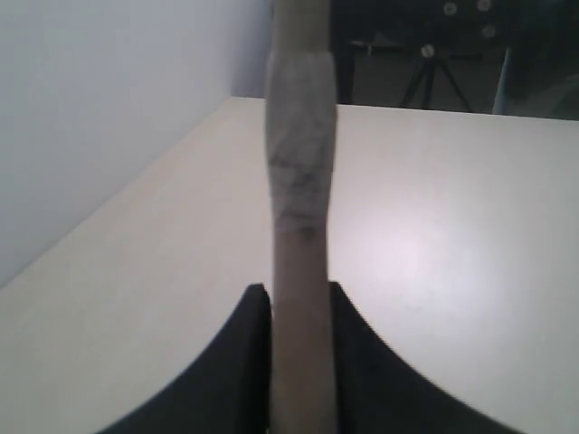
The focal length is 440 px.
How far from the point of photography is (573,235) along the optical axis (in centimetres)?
54.6

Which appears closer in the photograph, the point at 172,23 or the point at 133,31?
the point at 133,31

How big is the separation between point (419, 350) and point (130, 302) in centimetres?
28.4

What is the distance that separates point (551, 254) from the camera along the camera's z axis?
515 millimetres

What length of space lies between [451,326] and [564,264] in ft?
0.583

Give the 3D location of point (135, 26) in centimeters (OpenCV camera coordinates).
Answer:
(-21.7, -24.2, 63.8)

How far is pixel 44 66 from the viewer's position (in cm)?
49.3

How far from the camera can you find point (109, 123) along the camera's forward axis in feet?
2.002

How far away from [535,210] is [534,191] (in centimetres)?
5.6

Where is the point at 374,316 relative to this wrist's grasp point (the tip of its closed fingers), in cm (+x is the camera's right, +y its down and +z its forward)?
(8.3, 8.4, 31.5)

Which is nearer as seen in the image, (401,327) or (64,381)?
(64,381)

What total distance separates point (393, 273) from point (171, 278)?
0.242 meters

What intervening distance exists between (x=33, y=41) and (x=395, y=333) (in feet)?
1.550

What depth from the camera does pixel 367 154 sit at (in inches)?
29.89

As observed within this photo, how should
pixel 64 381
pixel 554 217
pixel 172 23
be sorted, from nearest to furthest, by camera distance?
pixel 64 381
pixel 554 217
pixel 172 23

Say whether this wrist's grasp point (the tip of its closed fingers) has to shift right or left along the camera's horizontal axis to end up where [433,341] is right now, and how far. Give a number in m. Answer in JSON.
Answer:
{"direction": "right", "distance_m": 0.131}

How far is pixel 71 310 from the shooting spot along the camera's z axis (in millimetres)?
448

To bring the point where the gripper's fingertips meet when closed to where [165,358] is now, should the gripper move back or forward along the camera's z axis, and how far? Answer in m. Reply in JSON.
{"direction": "forward", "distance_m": 0.274}

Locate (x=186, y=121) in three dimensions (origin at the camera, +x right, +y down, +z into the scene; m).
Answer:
(-0.187, -0.140, 0.825)

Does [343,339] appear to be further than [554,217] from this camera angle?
No

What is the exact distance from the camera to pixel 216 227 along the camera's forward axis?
57.2cm

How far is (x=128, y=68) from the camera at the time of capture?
0.638 metres

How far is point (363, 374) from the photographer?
74 millimetres

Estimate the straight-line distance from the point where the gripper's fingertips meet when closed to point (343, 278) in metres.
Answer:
0.373

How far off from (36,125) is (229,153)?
328 mm

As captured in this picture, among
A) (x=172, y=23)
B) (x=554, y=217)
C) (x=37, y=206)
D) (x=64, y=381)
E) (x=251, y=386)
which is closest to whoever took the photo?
(x=251, y=386)

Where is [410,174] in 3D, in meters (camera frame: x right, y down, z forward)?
(0.190, -0.034, 0.691)
